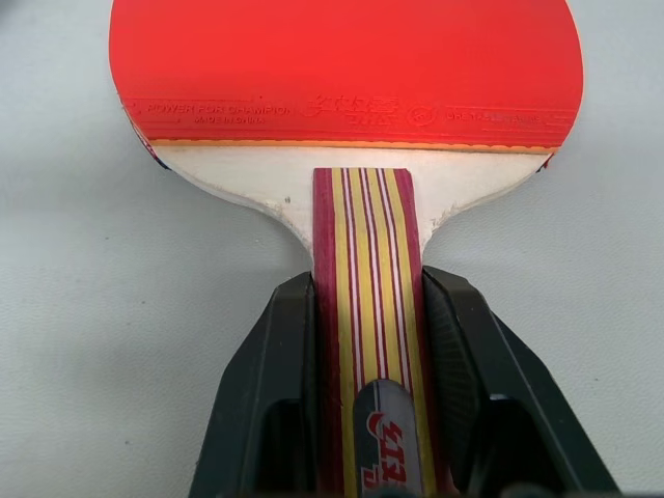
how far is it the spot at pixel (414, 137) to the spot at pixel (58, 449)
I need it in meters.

0.114 meters.

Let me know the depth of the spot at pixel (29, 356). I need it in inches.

3.9 inches.

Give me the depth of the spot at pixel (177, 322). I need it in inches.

4.1 inches.

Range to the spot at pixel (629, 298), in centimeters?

11.6 centimeters.

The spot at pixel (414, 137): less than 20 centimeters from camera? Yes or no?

Yes.

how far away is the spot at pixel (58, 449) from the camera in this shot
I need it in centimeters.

9.1 centimeters.

